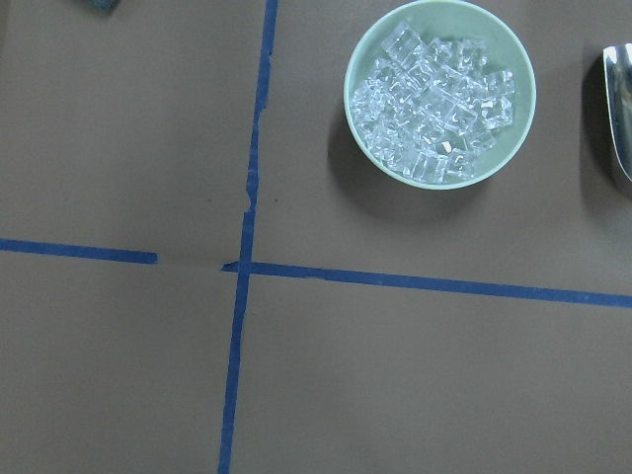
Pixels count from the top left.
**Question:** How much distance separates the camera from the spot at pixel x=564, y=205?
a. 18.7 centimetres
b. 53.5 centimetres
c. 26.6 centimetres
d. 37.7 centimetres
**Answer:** d.

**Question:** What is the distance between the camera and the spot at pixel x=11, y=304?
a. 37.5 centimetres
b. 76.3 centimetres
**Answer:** a.

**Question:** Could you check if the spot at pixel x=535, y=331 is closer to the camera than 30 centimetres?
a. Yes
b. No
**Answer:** b.

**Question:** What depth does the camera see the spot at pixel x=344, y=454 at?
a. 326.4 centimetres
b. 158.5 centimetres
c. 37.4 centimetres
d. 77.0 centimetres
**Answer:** c.

